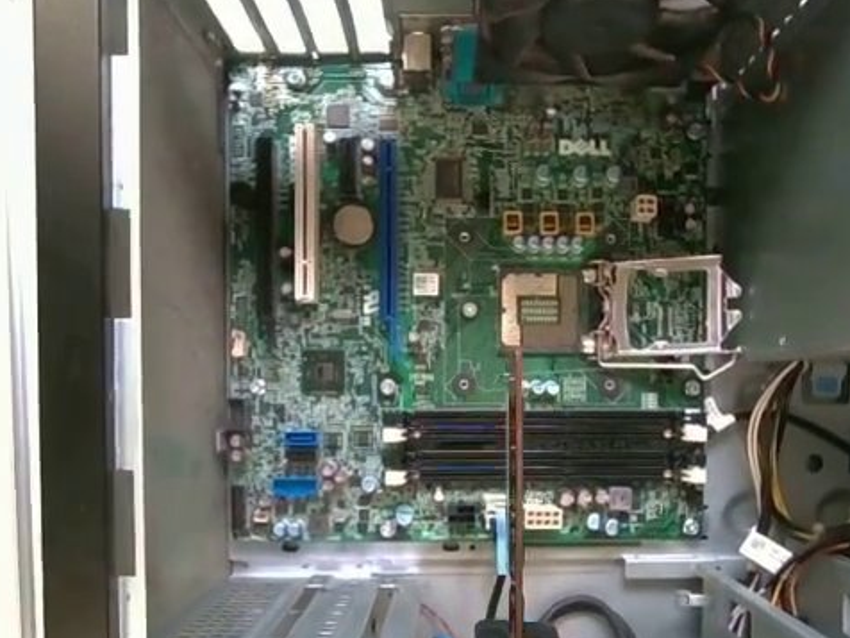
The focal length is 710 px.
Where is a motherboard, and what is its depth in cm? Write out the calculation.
Position in the image: (420, 220)
Edge pixels: (461, 540), (465, 31)
Apparent size = √((465 - 461)² + (540 - 31)²) = 509 px
Physical size ≈ 24.6 cm
Depth = focal length × physical size / apparent size = 710 × 24.6 / 509 = 34.3 cm
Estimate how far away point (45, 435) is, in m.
0.205
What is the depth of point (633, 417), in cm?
36.3
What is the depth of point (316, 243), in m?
0.350
